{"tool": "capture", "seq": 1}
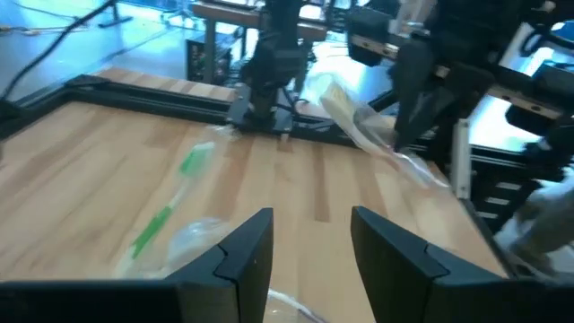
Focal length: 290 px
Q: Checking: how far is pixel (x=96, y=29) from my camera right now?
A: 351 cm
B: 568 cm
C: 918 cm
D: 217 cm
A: A
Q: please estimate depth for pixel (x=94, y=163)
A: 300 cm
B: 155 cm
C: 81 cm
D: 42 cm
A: D
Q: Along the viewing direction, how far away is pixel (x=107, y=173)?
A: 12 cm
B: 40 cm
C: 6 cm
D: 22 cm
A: B
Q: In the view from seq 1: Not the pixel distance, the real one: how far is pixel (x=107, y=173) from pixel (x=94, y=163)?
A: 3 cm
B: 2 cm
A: A
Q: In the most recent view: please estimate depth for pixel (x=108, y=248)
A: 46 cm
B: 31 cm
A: B
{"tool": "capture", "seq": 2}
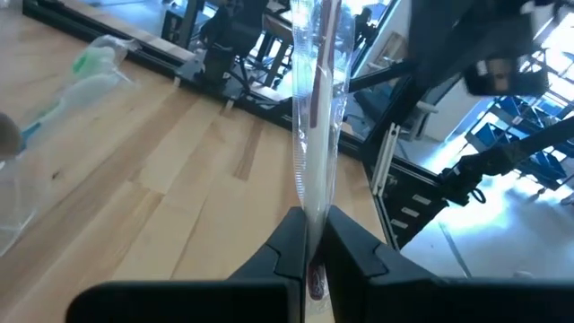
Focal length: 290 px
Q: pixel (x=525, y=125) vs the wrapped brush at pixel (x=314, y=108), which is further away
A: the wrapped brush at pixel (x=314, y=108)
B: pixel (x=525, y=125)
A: B
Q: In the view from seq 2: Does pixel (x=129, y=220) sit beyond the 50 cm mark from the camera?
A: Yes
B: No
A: B
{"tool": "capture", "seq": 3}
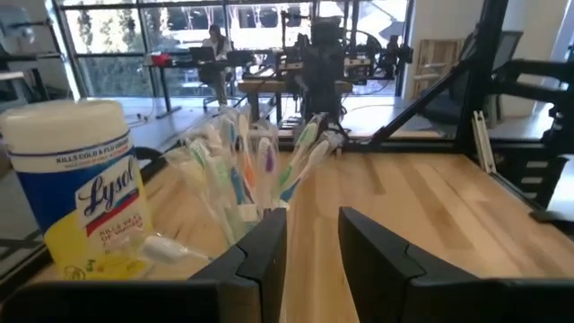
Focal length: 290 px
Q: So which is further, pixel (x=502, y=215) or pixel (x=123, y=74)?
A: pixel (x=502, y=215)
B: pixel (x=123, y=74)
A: B
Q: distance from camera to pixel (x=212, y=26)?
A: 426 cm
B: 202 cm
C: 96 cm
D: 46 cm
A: A
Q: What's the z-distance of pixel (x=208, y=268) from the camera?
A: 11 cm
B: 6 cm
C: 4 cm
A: B
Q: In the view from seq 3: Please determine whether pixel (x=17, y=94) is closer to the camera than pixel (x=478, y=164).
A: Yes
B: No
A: B
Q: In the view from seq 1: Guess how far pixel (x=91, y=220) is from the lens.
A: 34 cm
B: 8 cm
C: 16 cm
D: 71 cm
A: A
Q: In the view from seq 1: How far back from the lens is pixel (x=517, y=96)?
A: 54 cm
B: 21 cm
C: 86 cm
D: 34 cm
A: B
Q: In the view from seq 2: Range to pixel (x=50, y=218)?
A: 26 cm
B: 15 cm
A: A
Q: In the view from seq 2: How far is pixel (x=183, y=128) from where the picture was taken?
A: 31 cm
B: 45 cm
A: B
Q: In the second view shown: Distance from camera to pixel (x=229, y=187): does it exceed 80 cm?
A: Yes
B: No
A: B
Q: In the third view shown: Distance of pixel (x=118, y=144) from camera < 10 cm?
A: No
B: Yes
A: A
